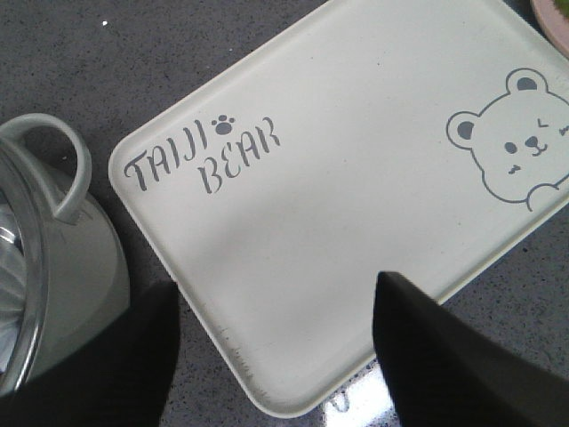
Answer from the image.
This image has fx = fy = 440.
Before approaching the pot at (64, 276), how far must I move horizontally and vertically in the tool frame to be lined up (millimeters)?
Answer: Move 117 mm left and 62 mm down.
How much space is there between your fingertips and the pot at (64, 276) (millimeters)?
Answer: That's about 176 mm.
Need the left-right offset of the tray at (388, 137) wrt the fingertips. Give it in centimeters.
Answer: 10.2 cm right, more or less.
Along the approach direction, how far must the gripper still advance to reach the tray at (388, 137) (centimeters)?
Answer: Looks like 27.1 cm.
